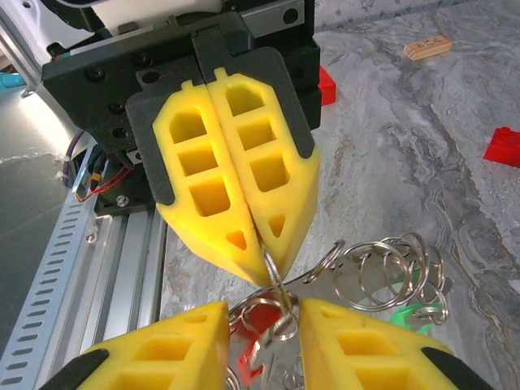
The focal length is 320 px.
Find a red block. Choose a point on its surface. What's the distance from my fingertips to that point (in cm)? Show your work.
Where the fingertips would meet: at (264, 315), depth ≈ 9.3 cm
Red block: at (327, 85), depth ≈ 41.6 cm
Forward = object depth - fingertip depth = 41.6 - 9.3 = 32.3 cm
Right of the fingertips ≈ 8.7 cm
Down from the fingertips ≈ -18.0 cm
Total distance = sqrt(forward^2 + right^2 + down^2) = sqrt(32.3^2 + 8.7^2 + (-18.0)^2) = 38.0 cm
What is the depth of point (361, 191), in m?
0.328
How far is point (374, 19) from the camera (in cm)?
62.1
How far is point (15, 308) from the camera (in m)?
0.297
